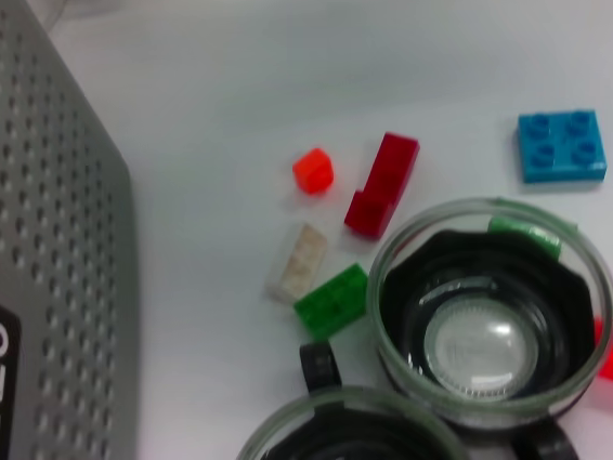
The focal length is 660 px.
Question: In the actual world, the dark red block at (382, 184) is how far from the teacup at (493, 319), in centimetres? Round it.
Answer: Approximately 7 cm

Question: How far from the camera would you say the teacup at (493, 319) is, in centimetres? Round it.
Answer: Approximately 25 cm

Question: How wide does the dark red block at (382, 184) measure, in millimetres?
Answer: Approximately 17 mm

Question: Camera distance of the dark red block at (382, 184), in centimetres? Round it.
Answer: Approximately 29 cm

